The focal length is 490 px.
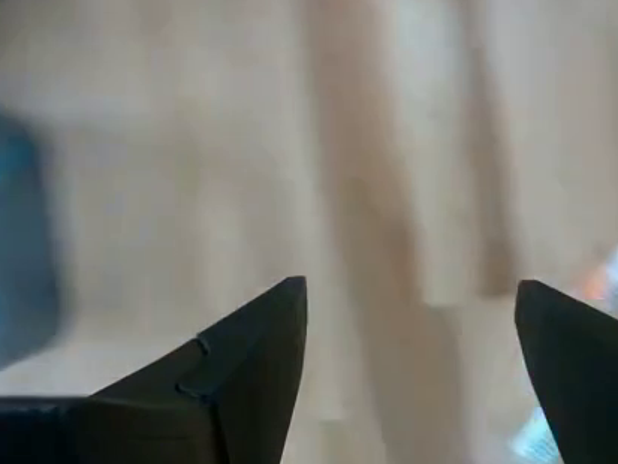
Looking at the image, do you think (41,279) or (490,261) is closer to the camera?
(490,261)

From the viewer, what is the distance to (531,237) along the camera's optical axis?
20.6 cm

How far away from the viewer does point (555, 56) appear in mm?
204

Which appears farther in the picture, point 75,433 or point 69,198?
point 69,198

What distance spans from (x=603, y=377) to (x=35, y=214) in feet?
0.835

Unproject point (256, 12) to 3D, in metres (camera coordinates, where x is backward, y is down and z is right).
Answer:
(-0.242, -0.108, -0.025)

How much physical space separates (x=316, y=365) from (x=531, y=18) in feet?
0.619

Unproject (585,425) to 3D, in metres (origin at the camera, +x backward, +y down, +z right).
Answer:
(-0.074, 0.032, 0.045)

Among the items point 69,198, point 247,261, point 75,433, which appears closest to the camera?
point 75,433

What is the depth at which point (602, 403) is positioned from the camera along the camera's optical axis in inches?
2.74

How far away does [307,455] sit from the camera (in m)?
0.232

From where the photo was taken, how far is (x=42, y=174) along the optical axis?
259mm

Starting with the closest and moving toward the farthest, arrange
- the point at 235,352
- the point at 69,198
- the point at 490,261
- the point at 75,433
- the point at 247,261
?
1. the point at 75,433
2. the point at 235,352
3. the point at 490,261
4. the point at 247,261
5. the point at 69,198

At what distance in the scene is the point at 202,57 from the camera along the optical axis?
249mm

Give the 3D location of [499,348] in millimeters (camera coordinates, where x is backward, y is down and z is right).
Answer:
(-209, 52, 86)

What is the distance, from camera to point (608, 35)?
0.198 metres

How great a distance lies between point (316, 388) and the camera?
9.11 inches

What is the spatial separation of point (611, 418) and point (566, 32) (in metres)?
0.192

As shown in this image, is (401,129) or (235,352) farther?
(401,129)

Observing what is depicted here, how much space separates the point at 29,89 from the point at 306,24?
0.154 m

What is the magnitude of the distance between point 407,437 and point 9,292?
18.9 centimetres

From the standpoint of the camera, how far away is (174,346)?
0.251 metres

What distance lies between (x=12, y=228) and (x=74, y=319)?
0.057 metres
